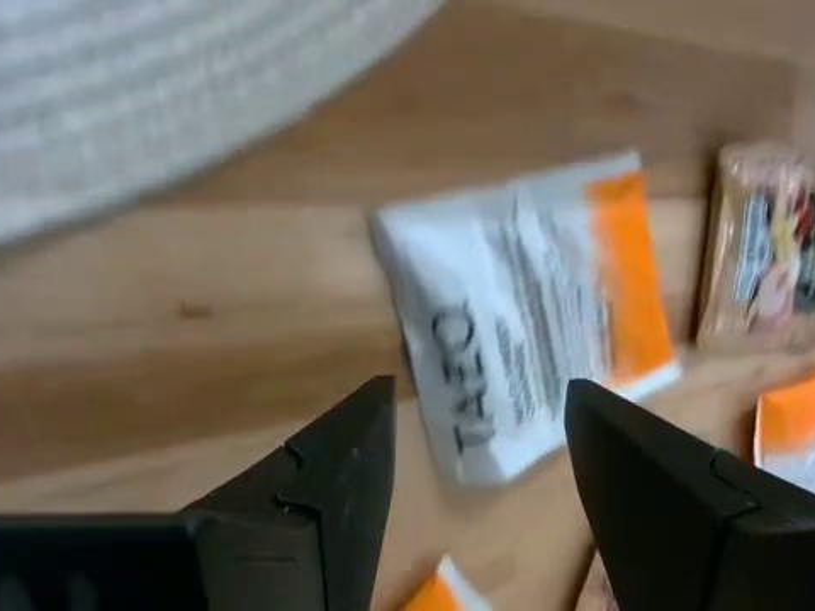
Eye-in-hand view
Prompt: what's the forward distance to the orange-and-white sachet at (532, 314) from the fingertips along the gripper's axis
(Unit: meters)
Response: 0.033m along the approach axis.

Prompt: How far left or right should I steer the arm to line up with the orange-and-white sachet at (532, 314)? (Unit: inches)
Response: Best guess: 0.5in to the right.

